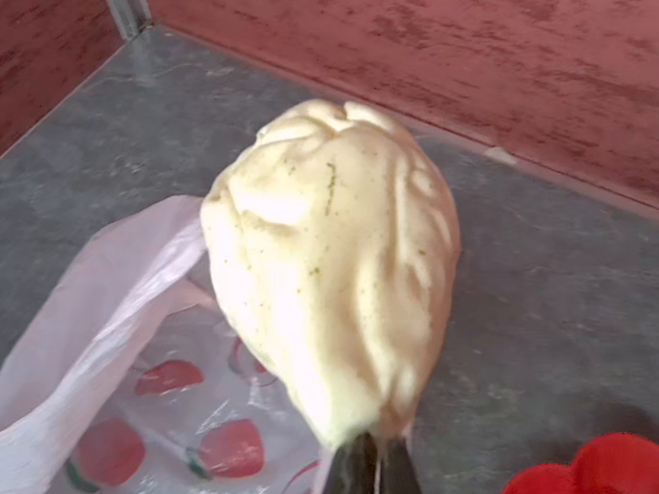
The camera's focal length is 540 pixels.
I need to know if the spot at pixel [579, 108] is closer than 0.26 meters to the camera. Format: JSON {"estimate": false}
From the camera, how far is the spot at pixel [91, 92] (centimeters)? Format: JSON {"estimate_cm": 70.8}
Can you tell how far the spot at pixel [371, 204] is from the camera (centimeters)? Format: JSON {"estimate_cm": 11.5}
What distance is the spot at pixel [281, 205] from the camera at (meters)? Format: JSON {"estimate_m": 0.118}
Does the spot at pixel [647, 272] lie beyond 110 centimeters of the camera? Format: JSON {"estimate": false}
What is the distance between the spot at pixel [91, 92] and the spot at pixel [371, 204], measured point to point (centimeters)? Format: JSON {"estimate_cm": 69.9}
